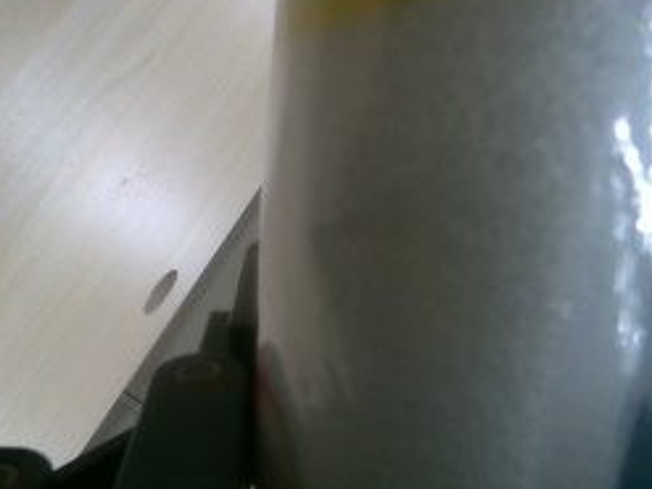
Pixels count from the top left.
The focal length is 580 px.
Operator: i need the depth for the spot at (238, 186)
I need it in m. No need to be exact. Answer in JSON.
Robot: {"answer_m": 0.60}
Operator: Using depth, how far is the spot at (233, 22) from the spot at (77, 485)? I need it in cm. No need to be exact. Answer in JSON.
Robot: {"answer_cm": 38}
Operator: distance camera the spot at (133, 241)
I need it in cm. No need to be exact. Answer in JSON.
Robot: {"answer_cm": 42}
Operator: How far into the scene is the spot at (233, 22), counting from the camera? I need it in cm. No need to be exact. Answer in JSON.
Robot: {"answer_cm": 39}
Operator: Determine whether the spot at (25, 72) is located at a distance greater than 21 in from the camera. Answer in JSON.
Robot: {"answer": false}
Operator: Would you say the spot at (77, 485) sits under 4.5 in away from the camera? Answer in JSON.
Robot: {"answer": true}
